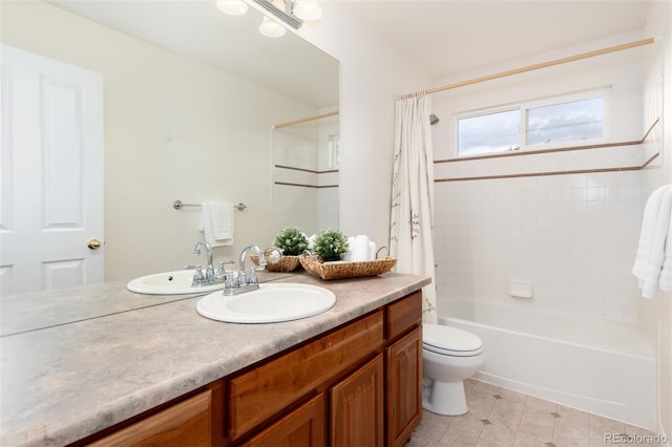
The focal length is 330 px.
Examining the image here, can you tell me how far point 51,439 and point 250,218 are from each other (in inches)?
43.4

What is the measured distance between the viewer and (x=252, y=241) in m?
1.54

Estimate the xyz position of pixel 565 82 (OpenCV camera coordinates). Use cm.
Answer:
(184, -113, 266)

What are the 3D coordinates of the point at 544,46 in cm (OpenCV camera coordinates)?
(165, -140, 262)

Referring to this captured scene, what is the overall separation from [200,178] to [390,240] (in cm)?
163

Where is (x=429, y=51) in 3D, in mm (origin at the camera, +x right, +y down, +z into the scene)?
(769, -1404, 2709)

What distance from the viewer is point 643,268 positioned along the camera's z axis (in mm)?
1397

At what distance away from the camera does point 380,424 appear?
51.7 inches

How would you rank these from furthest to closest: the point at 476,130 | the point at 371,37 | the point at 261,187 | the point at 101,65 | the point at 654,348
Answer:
1. the point at 476,130
2. the point at 371,37
3. the point at 654,348
4. the point at 261,187
5. the point at 101,65

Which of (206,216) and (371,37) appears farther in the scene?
(371,37)

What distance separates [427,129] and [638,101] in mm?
1520

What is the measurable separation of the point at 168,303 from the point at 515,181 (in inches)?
111

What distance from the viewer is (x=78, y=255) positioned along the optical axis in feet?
3.28

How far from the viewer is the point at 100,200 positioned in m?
1.03

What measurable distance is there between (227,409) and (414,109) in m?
2.34

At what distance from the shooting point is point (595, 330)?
248 cm

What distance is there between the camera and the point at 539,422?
186cm

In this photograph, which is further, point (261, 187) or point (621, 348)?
point (621, 348)

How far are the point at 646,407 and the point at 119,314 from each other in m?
2.59

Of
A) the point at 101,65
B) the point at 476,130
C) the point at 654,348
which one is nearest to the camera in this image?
the point at 101,65

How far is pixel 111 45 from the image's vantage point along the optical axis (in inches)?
41.6

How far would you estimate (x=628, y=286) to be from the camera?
2420 mm

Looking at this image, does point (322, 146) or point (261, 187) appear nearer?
point (261, 187)
